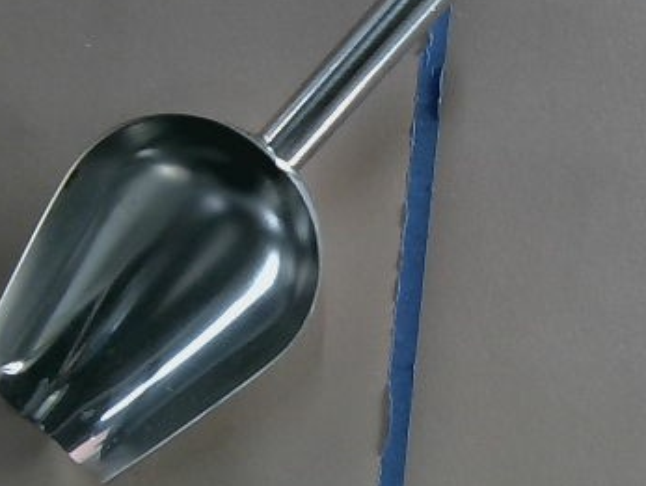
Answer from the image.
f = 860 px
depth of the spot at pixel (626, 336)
333 millimetres.
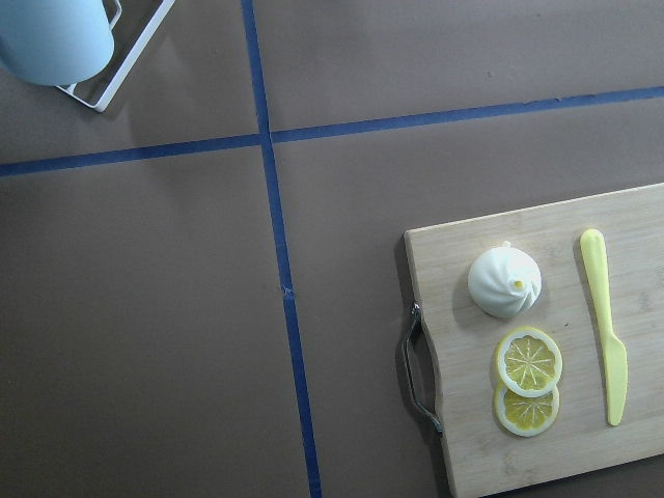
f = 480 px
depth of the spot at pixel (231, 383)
417 millimetres.
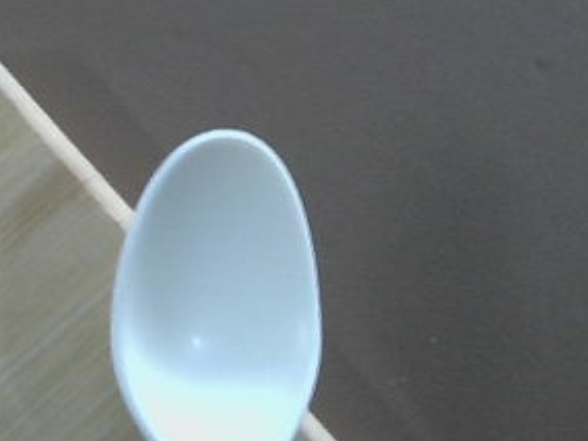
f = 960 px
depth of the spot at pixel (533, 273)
202 millimetres.
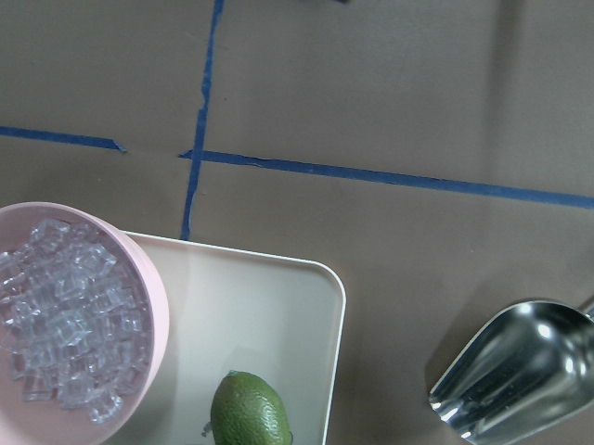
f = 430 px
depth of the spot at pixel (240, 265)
415 millimetres.
